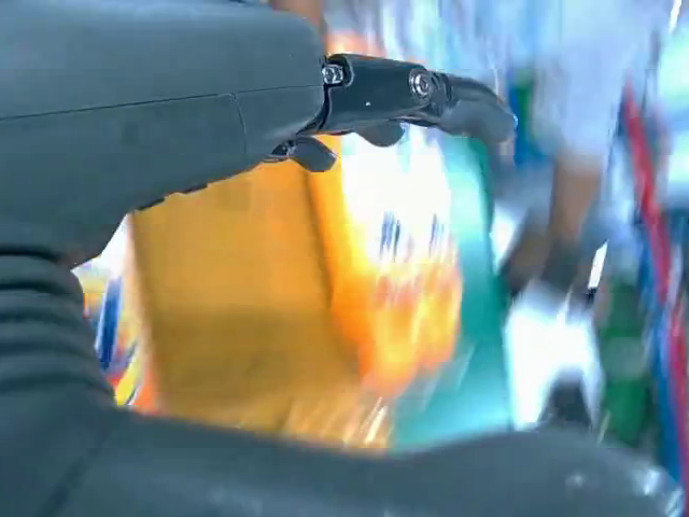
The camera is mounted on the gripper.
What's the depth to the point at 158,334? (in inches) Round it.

11 inches

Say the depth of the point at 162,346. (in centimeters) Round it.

28 centimeters

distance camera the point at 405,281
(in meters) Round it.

0.39 meters

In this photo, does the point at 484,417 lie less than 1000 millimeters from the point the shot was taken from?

Yes

